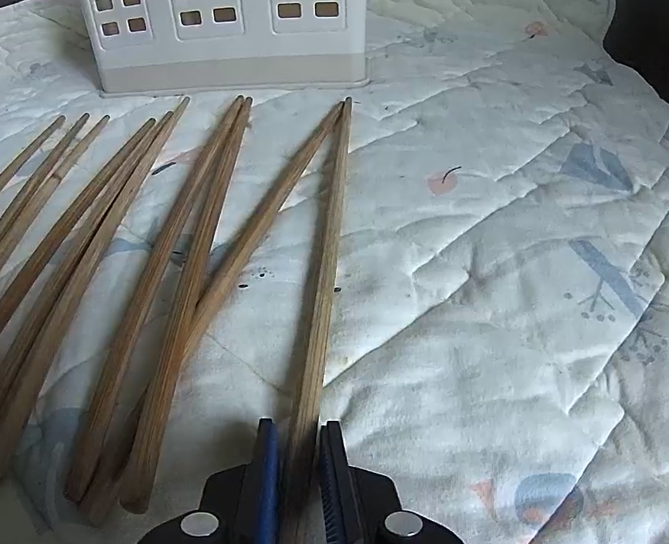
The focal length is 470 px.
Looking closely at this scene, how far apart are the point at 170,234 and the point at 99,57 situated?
198mm

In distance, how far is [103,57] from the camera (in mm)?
278

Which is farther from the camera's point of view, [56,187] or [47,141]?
[47,141]

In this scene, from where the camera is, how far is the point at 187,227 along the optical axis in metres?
0.185

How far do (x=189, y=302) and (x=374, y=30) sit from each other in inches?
12.95

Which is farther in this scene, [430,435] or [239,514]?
[430,435]

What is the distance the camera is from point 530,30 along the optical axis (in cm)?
40.3

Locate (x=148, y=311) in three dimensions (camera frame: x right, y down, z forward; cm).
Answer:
(-6.4, 1.3, 15.3)

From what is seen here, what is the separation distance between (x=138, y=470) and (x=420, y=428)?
0.079m

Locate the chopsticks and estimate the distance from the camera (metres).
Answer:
(149, 285), 0.159 metres

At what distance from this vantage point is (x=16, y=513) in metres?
0.101

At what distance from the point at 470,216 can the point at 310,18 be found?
0.161 metres

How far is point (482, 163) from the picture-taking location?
0.728 feet

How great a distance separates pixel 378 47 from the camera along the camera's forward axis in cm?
34.7

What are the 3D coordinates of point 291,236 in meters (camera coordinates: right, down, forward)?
(-0.016, -0.014, 0.182)

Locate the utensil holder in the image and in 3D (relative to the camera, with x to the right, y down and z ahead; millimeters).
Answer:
(219,4), at (-66, -165, 247)

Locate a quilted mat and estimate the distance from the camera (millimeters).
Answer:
[524, 272], 168 millimeters

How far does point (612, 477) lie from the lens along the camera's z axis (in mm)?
110

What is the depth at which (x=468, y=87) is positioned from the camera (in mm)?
293

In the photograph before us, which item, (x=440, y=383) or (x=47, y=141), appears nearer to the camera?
(x=440, y=383)
